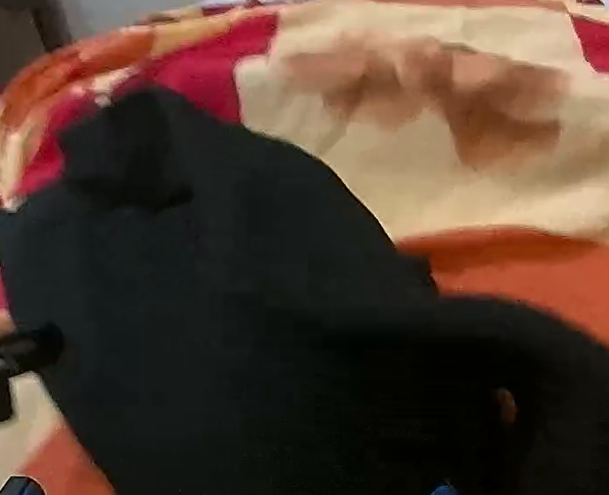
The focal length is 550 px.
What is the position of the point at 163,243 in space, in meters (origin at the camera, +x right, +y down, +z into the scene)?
(-0.077, -0.003, 0.292)

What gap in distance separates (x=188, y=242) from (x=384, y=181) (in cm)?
11.2

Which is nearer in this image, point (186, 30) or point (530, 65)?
point (530, 65)

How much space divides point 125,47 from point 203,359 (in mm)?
532

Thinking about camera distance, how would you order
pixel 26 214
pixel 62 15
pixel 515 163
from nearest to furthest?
pixel 515 163 → pixel 26 214 → pixel 62 15

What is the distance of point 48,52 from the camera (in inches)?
63.91

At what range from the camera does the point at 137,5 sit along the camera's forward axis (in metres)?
1.467

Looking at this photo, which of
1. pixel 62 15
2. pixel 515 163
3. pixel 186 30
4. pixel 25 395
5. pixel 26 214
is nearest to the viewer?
pixel 25 395

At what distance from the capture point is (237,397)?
19.5 centimetres

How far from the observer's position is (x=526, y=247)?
0.251m

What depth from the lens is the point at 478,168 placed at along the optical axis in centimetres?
28.2

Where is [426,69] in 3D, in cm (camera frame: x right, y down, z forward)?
(7.2, -10.4, 30.1)

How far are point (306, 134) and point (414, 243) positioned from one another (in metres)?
0.107

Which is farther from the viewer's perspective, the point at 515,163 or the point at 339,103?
the point at 339,103

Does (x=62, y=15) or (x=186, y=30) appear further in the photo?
(x=62, y=15)

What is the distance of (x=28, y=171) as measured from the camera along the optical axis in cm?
44.9

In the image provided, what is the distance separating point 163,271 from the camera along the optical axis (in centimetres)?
27.0

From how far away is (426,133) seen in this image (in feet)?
0.974

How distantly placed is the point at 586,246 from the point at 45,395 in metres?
0.277

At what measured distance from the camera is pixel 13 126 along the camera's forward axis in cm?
56.5

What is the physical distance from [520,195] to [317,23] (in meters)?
0.258

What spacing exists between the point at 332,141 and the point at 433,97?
6.6cm

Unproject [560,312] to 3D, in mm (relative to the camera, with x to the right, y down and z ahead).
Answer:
(115, 24, 224)
